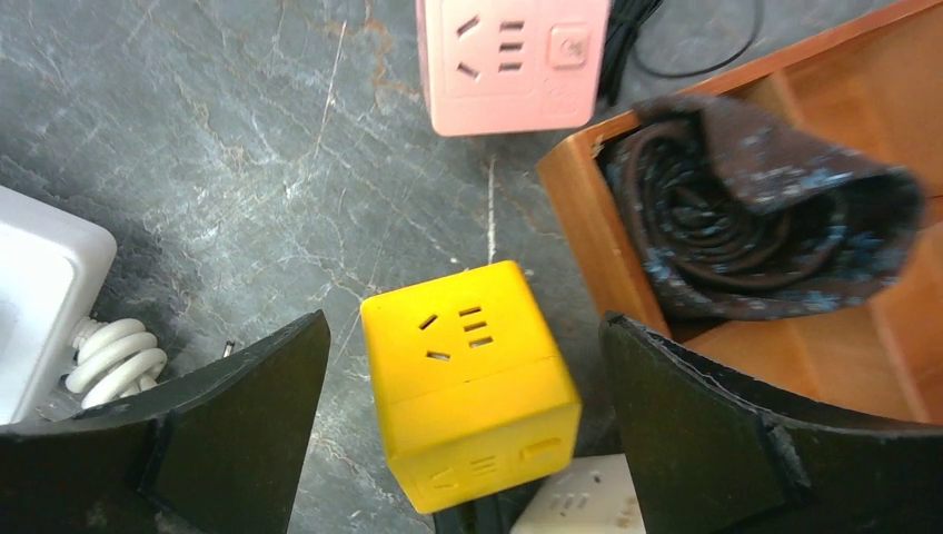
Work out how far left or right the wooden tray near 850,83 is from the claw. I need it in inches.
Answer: right 7.3
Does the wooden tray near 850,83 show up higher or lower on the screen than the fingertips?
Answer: higher
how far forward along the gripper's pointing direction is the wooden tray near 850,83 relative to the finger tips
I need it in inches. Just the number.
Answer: 5.3
